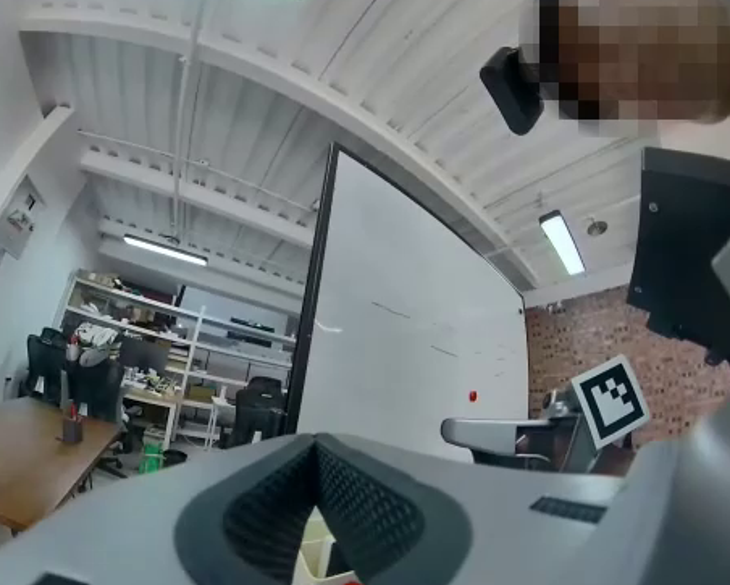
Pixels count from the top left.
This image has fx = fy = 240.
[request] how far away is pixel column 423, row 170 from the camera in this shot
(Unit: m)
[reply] 1.93 meters.
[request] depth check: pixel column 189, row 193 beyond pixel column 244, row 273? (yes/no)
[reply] No.
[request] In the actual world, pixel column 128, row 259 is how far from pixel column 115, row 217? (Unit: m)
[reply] 0.84 meters.
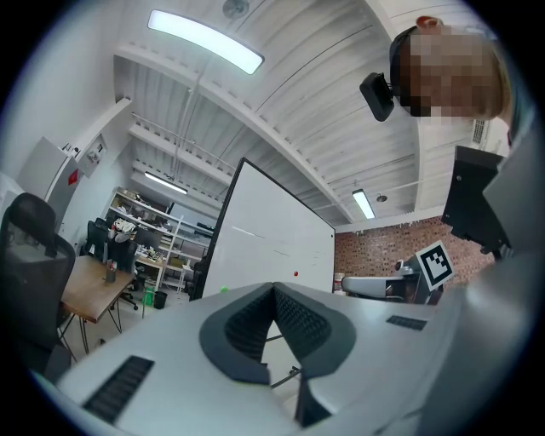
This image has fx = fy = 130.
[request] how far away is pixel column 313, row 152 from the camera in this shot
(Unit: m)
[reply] 2.08 meters.
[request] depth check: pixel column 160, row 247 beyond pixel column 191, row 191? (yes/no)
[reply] No.
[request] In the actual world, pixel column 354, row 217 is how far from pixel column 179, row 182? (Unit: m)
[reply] 5.84 meters.
